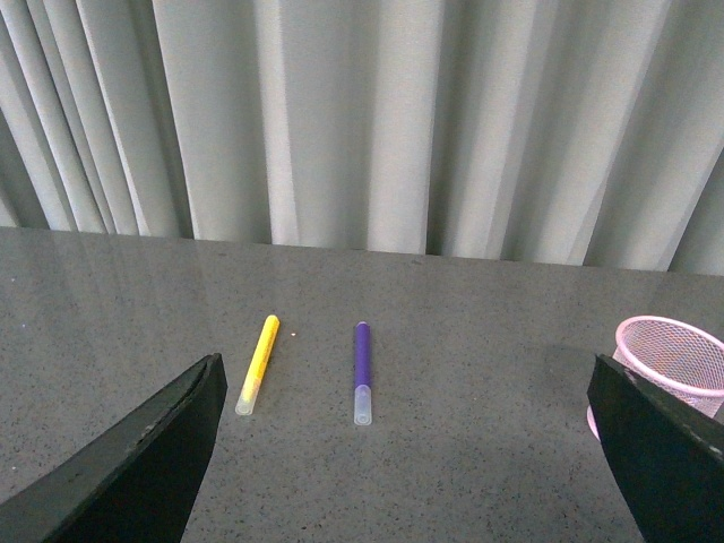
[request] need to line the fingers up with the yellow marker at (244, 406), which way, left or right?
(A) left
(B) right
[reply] (A)
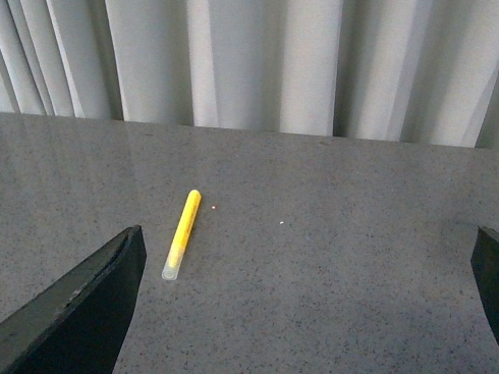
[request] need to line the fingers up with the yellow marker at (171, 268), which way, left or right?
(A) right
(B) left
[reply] (B)
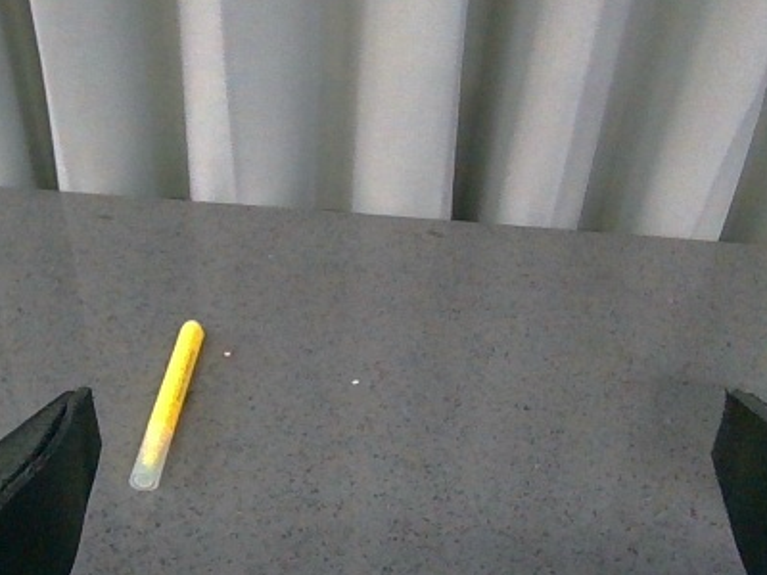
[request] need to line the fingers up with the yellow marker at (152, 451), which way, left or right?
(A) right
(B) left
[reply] (B)
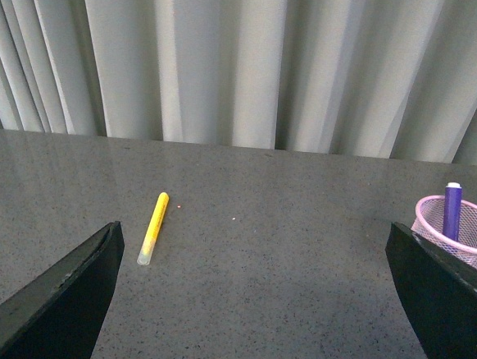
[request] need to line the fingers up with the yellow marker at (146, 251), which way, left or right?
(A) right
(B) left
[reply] (B)
